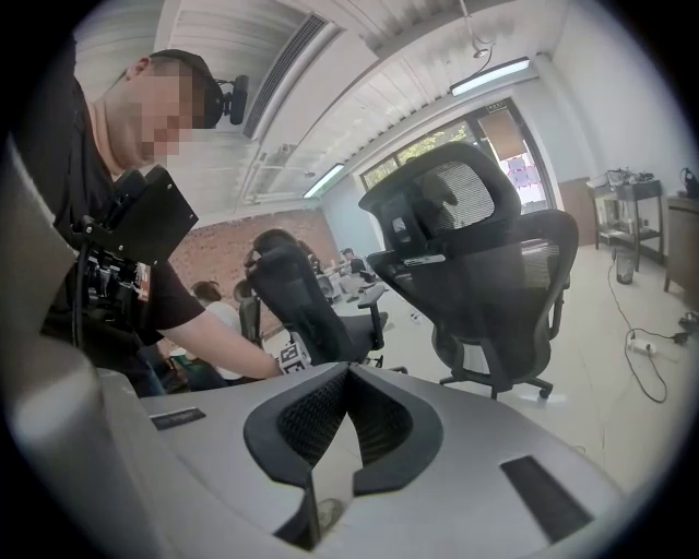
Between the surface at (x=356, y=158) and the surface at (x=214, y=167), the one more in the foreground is the surface at (x=214, y=167).
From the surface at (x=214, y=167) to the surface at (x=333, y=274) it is 366 cm.
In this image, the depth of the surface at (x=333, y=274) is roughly 451 cm.
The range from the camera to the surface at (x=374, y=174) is 445 cm.
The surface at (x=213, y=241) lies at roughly 335 cm from the camera.
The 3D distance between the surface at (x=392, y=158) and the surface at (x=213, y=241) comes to 515 cm.
